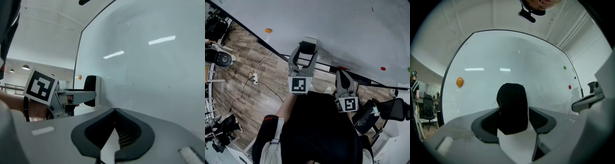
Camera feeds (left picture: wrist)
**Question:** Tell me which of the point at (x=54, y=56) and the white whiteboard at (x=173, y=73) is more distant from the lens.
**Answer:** That would be the point at (x=54, y=56).

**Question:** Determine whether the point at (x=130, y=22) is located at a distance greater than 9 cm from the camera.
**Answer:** Yes

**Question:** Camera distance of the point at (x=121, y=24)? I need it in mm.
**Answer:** 196 mm from the camera.

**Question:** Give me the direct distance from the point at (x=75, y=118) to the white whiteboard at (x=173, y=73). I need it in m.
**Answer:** About 0.179 m, straight-line.

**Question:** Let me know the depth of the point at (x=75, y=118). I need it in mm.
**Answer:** Roughly 77 mm.

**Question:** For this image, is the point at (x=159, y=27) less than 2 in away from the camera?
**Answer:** No

